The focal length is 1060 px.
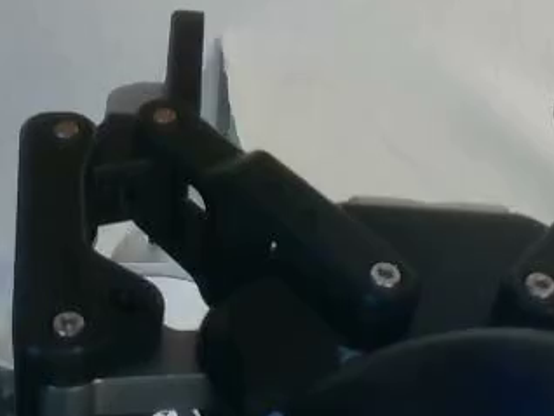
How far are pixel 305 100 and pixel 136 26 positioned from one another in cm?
11.4

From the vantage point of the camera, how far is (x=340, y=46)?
0.62 metres

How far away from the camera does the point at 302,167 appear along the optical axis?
2.247 ft

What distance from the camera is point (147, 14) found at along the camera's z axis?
60.0 cm

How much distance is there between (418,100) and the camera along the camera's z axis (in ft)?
2.14

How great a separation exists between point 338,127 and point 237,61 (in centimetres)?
8.2

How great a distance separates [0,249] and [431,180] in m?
0.30

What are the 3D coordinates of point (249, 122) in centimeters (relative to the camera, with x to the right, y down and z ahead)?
(-1.7, -5.3, 65.0)

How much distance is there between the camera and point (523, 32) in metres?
0.62

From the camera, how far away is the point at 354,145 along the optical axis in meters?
0.68

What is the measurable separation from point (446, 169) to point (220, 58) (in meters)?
0.17

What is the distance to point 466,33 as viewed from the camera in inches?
24.47

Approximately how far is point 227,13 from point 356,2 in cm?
7.4

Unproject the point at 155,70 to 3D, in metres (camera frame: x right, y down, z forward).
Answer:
(-0.072, -0.082, 0.626)

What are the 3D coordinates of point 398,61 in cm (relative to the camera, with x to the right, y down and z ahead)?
(7.2, -8.7, 63.2)

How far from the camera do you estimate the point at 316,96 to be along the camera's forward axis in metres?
0.65

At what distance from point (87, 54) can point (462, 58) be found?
22.2cm

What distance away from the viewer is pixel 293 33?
61.4 centimetres
